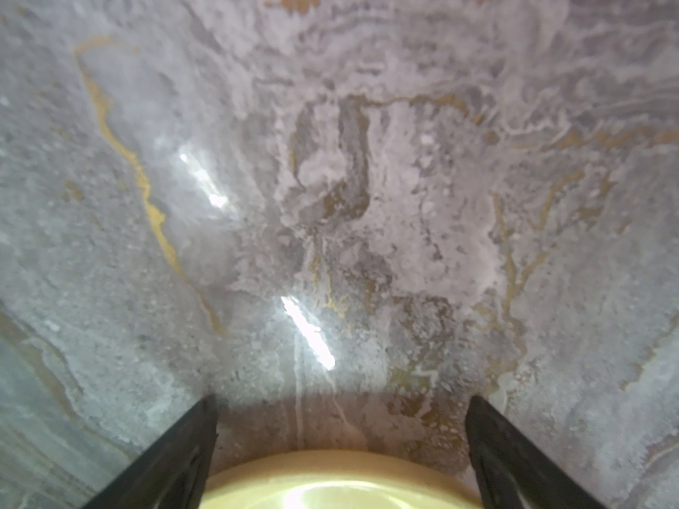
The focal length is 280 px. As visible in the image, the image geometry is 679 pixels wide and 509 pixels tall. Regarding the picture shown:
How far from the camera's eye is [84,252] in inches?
2.81

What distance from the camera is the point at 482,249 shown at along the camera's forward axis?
0.075 metres

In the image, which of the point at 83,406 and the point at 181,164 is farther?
the point at 83,406

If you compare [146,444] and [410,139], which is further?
[146,444]

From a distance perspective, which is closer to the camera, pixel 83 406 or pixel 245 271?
pixel 245 271

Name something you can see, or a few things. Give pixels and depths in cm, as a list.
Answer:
- countertop [377, 175]: 6.5 cm

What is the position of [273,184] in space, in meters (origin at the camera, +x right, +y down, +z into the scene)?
(-0.015, -0.015, 0.066)

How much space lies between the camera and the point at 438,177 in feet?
0.217

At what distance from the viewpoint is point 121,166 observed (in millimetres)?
63

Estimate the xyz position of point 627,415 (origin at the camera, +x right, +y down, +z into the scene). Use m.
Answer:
(0.108, 0.057, 0.107)

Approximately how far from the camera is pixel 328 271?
0.076m

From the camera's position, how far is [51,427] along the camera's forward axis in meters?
0.100

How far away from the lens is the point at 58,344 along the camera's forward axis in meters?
0.084

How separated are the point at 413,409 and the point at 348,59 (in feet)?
0.334

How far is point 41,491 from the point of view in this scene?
0.382 ft

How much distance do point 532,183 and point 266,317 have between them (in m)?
0.075

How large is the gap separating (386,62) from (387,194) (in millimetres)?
25
